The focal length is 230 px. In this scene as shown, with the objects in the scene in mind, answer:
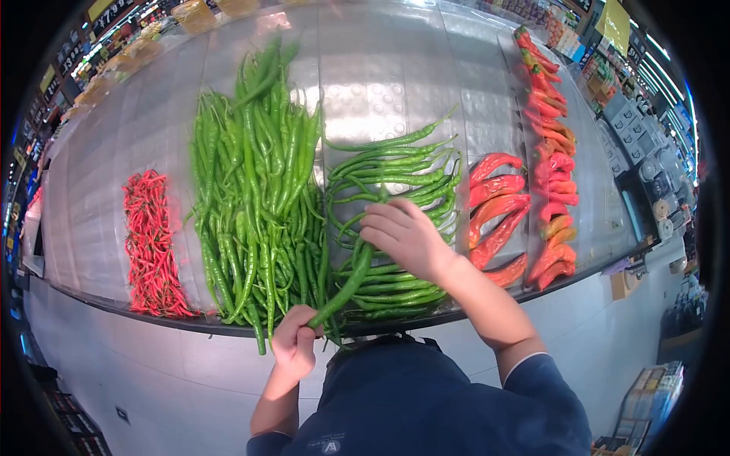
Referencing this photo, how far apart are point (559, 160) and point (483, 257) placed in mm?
396

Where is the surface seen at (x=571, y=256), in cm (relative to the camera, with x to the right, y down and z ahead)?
(65.1, 7.3, 50.0)

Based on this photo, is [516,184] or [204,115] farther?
[516,184]

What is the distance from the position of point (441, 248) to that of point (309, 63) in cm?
48.0

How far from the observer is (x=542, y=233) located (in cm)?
46.8

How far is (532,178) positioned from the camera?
481 millimetres

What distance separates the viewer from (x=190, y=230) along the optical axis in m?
0.510

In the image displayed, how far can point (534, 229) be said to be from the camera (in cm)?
49.8

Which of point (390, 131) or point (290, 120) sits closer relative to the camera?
point (290, 120)

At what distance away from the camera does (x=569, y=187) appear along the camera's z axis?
49.8 cm

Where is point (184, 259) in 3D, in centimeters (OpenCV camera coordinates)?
(-47.0, 7.2, 48.4)

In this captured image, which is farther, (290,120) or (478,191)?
(478,191)

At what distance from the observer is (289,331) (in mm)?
262

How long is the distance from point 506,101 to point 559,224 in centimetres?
38.4

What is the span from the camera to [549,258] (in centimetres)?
49.9

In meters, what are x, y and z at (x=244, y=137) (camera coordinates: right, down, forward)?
(-0.223, -0.182, 0.377)

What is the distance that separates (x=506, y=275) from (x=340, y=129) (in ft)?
1.744

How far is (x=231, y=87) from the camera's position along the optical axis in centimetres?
40.2

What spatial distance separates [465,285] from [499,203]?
30.2 cm

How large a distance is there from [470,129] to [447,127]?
0.239 feet

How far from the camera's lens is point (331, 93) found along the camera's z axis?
437 millimetres
